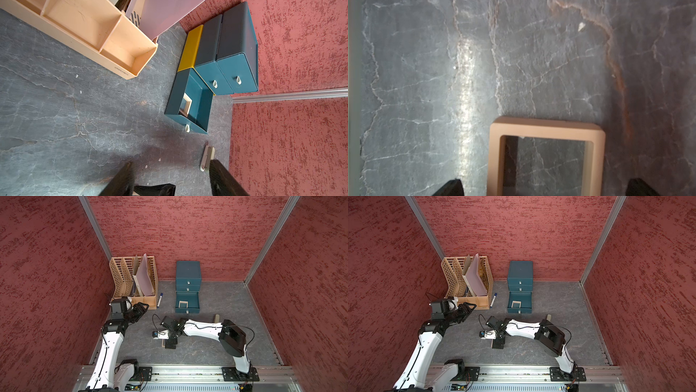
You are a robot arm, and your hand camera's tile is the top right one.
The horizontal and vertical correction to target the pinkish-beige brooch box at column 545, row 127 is 0.001 metres to the right and 0.022 metres up.
